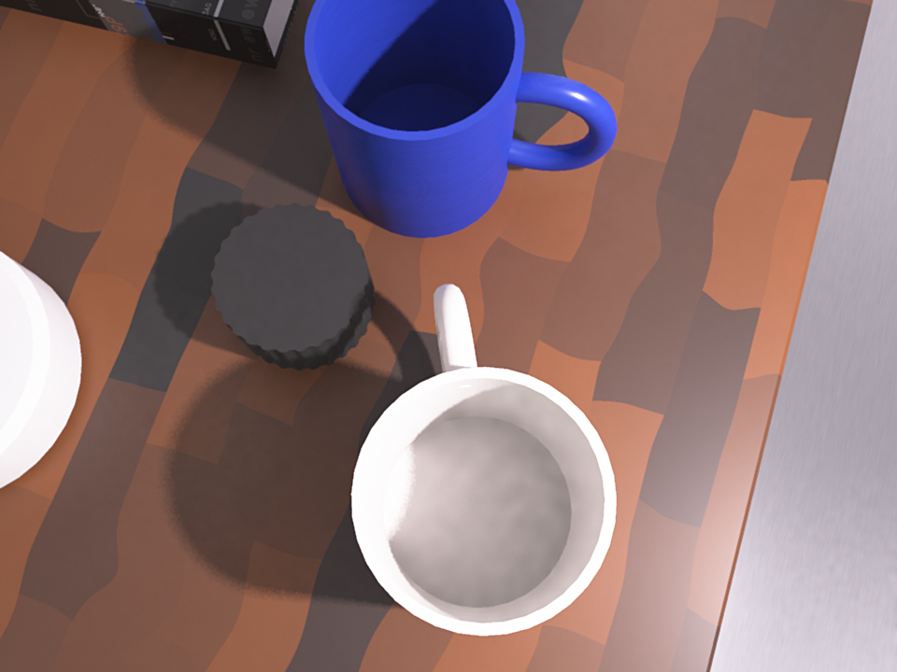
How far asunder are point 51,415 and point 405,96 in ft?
0.615

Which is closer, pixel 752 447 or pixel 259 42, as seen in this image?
pixel 752 447

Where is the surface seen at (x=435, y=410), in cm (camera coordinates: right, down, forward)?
(-0.4, 2.5, 29.7)

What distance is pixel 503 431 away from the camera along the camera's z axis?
33.0 centimetres

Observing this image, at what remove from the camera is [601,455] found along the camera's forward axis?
253mm

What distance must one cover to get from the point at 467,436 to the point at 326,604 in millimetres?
80

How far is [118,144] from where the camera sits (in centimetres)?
36.5

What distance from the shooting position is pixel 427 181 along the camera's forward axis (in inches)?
11.84

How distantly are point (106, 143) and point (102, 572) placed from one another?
17.4 centimetres

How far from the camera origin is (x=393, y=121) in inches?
14.26

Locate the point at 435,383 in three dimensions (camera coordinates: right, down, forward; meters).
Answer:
(-0.004, 0.014, 0.258)

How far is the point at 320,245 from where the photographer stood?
32.0 centimetres

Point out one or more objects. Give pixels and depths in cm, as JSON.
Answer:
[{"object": "mug", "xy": [430, 90], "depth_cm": 36.6}]

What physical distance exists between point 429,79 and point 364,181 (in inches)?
2.91

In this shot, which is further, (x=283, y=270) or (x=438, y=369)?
(x=438, y=369)

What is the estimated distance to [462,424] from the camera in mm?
331

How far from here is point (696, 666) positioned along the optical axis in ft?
1.028

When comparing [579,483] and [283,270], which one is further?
[283,270]
